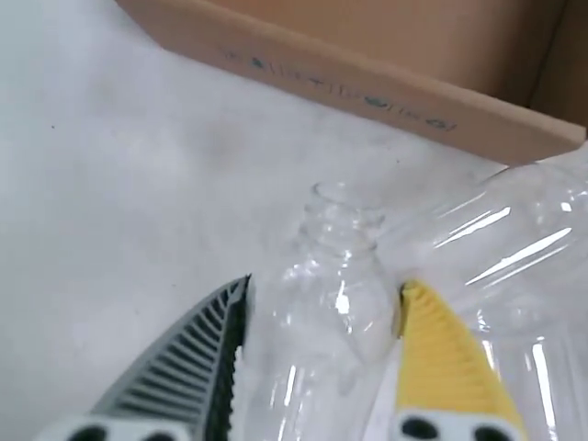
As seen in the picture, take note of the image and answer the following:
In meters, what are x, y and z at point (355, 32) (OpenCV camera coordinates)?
(0.025, -0.079, 0.173)

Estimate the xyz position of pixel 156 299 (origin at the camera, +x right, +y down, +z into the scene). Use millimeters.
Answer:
(-61, 33, 183)

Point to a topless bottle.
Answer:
(343, 229)

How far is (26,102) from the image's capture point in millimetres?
186

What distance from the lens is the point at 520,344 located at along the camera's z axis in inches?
6.65

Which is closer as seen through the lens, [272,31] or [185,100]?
[272,31]

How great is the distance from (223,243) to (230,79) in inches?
2.76

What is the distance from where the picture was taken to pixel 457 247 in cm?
17.0

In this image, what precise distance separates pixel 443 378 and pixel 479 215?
9.6 centimetres

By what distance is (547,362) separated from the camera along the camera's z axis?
16.8 centimetres

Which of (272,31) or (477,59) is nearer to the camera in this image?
(272,31)

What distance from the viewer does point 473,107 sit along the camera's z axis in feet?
0.399

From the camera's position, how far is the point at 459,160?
0.554 feet

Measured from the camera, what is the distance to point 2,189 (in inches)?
7.42

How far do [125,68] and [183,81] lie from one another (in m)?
0.027

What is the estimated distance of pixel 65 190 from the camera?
18.5cm

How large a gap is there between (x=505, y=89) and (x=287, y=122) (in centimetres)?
8.9
